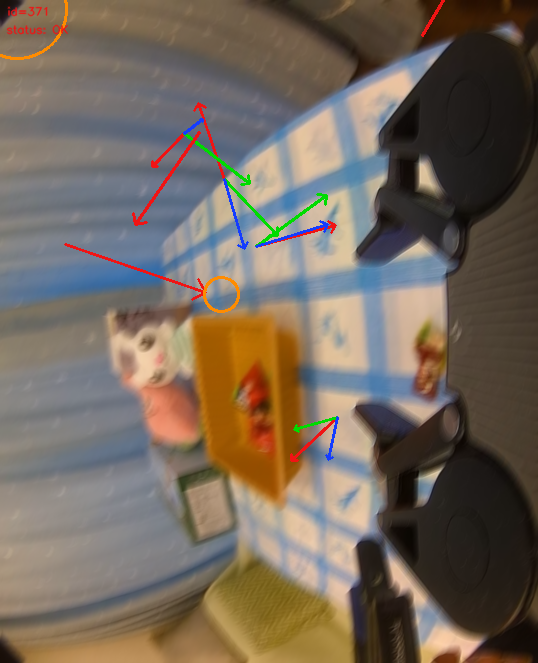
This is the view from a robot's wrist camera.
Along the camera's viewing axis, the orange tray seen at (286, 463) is 0.407 m out.
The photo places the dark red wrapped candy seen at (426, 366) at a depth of 0.261 m.
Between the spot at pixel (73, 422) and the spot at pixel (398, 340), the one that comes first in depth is the spot at pixel (398, 340).
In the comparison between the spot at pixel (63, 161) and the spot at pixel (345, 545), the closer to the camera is the spot at pixel (345, 545).
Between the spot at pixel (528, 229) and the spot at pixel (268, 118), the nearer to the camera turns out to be the spot at pixel (528, 229).
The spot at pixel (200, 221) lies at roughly 0.592 m from the camera.
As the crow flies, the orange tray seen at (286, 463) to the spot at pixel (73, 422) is 0.702 m.
